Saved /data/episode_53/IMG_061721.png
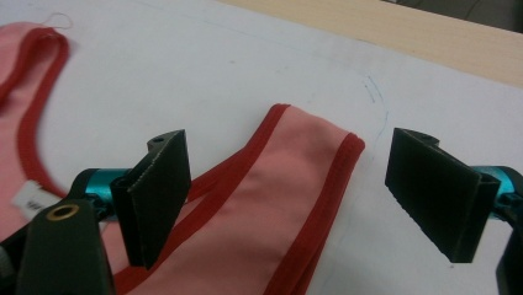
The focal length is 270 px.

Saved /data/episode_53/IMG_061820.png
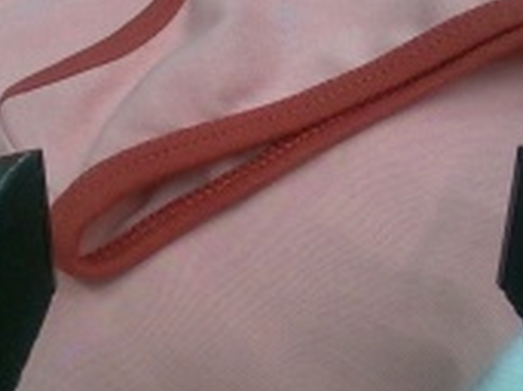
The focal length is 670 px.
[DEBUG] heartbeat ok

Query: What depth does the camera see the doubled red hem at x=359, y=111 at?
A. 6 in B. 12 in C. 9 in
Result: A
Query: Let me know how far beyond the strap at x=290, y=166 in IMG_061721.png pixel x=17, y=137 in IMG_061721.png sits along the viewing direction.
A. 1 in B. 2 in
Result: A
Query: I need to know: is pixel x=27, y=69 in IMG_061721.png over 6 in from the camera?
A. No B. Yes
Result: B
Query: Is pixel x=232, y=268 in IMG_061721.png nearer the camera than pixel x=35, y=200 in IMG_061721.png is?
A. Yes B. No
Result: A
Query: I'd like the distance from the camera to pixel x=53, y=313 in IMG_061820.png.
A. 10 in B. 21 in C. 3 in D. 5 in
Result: D
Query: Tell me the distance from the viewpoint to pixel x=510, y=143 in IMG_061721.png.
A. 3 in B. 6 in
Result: B
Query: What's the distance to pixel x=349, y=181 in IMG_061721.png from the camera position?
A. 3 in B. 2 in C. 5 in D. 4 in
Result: C
